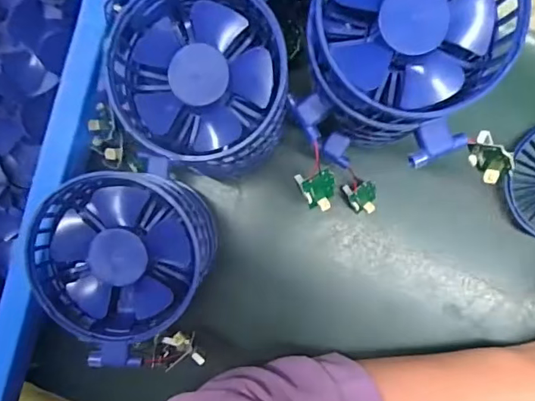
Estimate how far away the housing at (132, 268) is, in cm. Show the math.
Opposite edges: (120, 172), (120, 367)
Physical size ≈ 11.2 cm
Apparent size = 367 - 172 = 195 px
Focal length ≈ 460 px
Distance = focal length · physical size / apparent size = 460 · 11.2 / 195 = 26.4 cm
